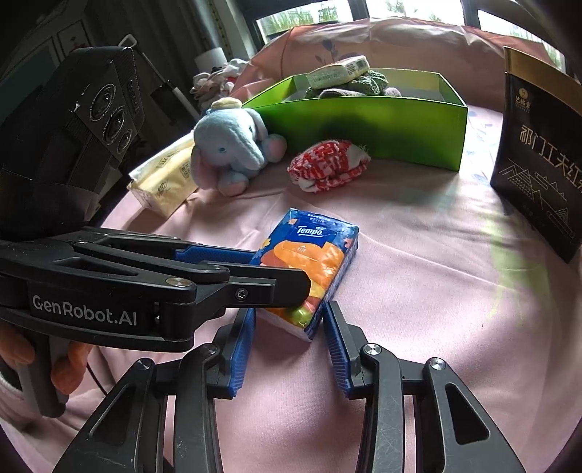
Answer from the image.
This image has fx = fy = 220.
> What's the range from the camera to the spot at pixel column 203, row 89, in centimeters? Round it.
57
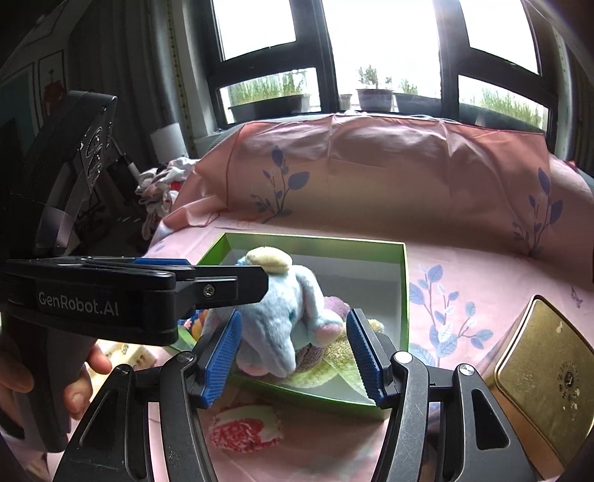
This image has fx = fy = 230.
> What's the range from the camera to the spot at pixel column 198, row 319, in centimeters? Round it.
25
